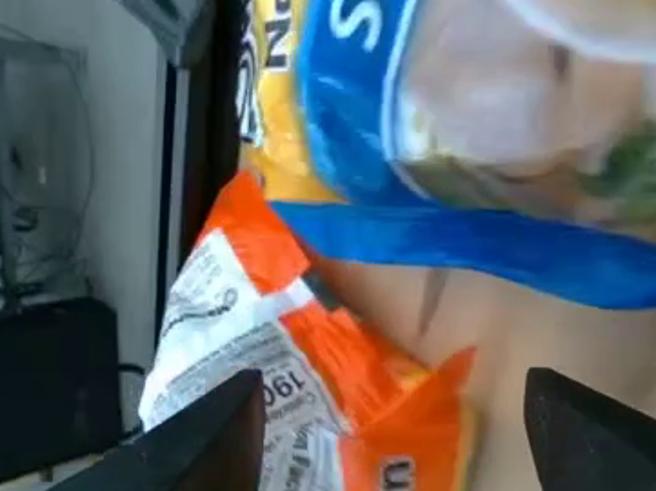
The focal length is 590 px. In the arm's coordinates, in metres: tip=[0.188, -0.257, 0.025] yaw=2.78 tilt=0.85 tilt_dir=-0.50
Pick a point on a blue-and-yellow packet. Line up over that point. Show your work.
Blue-and-yellow packet: pixel (587, 122)
Where the gripper would land: (521, 340)
Error right in the picture ~ 0.030 m
Error up in the picture ~ 0.048 m
Picture right, in the arm's axes = (cos(yaw), sin(yaw)) = (cos(2.78), sin(2.78)) = (-0.935, 0.354)
Picture up, in the arm's axes = (-sin(yaw), cos(yaw)) = (-0.354, -0.935)
Move = error right * picture right + error up * picture up = 0.030 * (-0.935, 0.354) + 0.048 * (-0.354, -0.935) = (-0.045, -0.034) m
Goal = tip + move = (0.188, -0.257) + (-0.045, -0.034) = (0.143, -0.291) m
Distance to move = sqrt((-0.045)**2 + (-0.034)**2) = 0.056 m
Lined up to begin with (within 0.02 m)? 0.056 >= 0.02, so no
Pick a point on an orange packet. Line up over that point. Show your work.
Orange packet: pixel (313, 468)
Where the gripper would land: (521, 340)
Error right in the picture ~ -0.030 m
Error up in the picture ~ -0.031 m
Picture right, in the arm's axes = (cos(yaw), sin(yaw)) = (cos(2.78), sin(2.78)) = (-0.935, 0.354)
Picture up, in the arm's axes = (-sin(yaw), cos(yaw)) = (-0.354, -0.935)
Move = error right * picture right + error up * picture up = -0.030 * (-0.935, 0.354) + (-0.031) * (-0.354, -0.935) = (0.039, 0.018) m
Goal = tip + move = (0.188, -0.257) + (0.039, 0.018) = (0.227, -0.239) m
Distance to move = sqrt(0.039**2 + 0.018**2) = 0.043 m
Lined up to begin with (within 0.02 m)? 0.043 >= 0.02, so no
